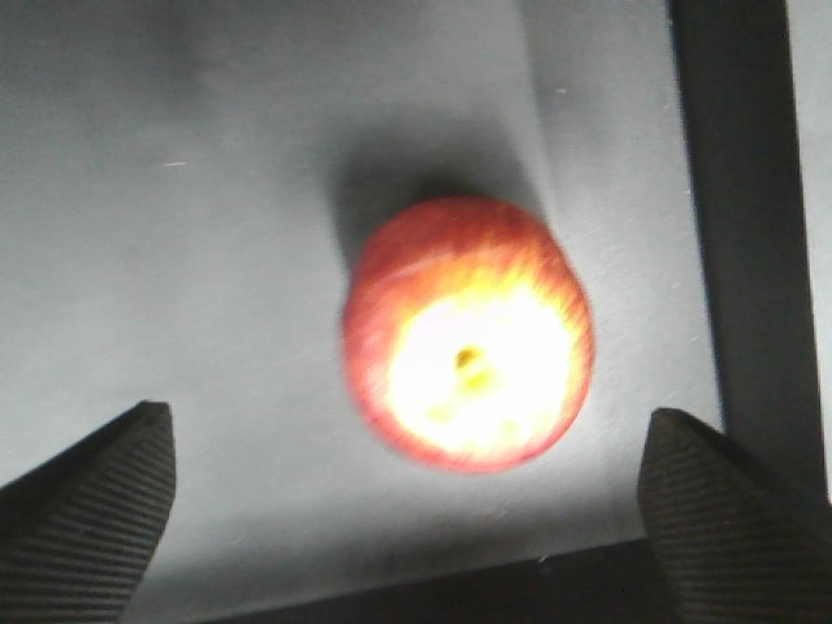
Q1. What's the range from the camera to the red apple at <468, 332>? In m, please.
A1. Around 0.165 meters.

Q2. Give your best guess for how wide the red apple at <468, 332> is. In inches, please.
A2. Maybe 2.7 inches.

